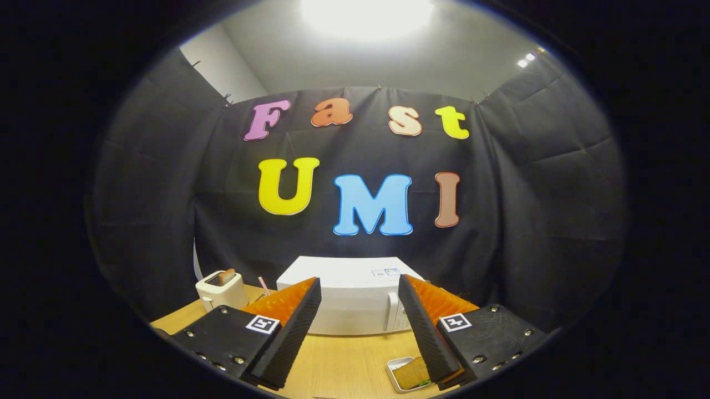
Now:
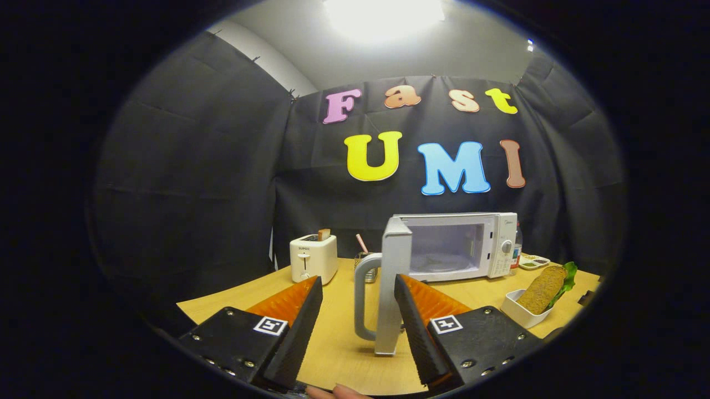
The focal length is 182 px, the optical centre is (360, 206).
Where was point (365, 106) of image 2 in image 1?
[291, 122]
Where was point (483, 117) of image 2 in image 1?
[422, 143]
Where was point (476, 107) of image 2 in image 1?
[417, 130]
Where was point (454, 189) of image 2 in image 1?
[369, 230]
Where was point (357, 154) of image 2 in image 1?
[269, 183]
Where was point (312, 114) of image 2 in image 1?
[237, 127]
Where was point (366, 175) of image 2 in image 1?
[276, 208]
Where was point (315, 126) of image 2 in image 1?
[236, 142]
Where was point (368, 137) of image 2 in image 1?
[283, 163]
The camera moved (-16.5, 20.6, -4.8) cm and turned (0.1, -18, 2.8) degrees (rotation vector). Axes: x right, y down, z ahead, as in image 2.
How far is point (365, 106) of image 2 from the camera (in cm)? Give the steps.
Match in image 1: (291, 122)
Lens distortion: too large to triangulate
Depth by eye ≈ 100.4 cm
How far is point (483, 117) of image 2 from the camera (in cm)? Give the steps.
Match in image 1: (422, 143)
Lens distortion: too large to triangulate
Depth by eye ≈ 76.4 cm
